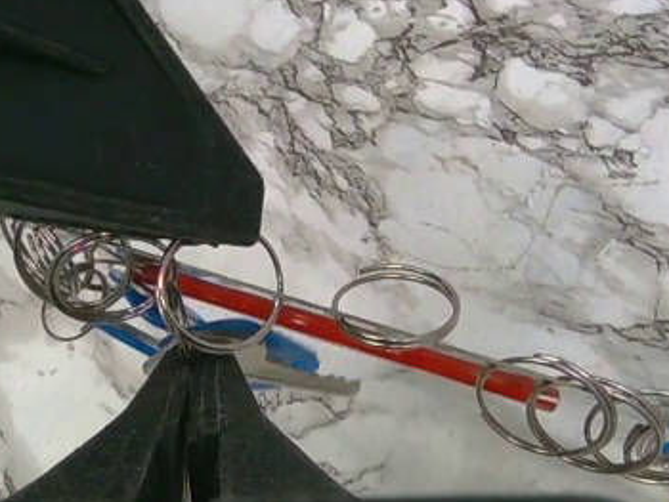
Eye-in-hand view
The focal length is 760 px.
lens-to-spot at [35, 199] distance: 103 mm
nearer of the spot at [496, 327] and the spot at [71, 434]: The spot at [496, 327]
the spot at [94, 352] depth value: 337 mm
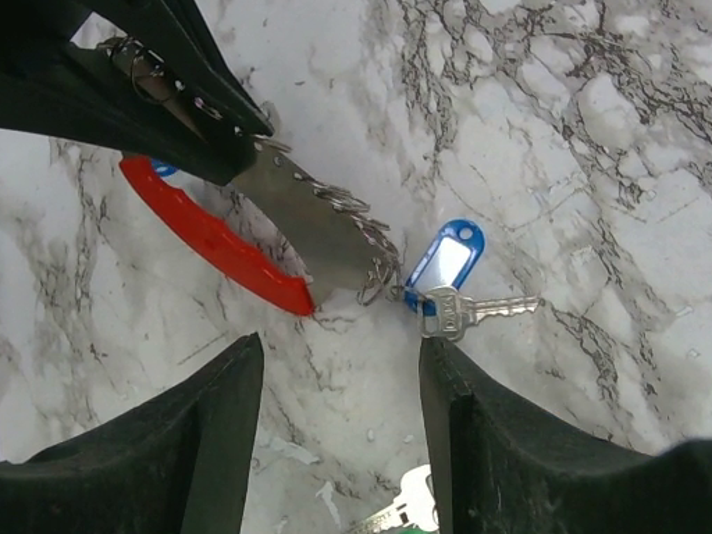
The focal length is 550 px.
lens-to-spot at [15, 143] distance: 377 mm
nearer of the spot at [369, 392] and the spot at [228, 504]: The spot at [228, 504]
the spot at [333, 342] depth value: 259 mm
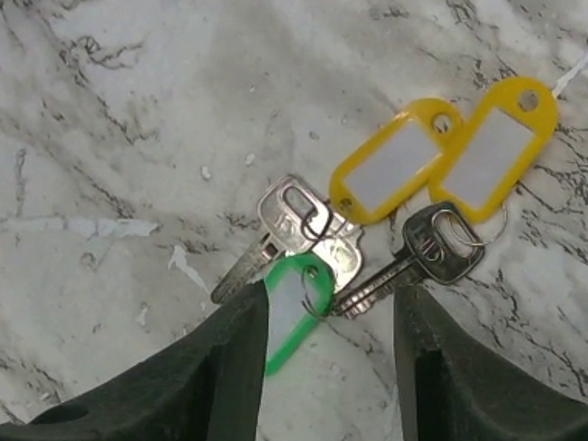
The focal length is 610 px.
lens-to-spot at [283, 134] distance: 204 mm
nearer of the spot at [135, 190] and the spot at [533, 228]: The spot at [533, 228]
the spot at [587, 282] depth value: 171 mm
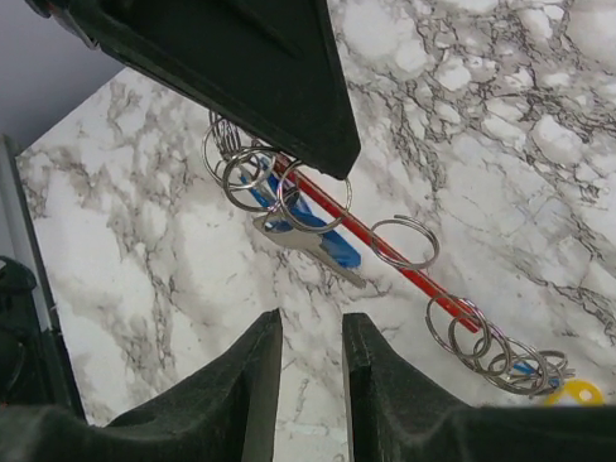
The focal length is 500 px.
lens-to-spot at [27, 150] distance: 548 mm
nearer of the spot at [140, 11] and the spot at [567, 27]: The spot at [140, 11]
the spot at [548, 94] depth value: 319 mm
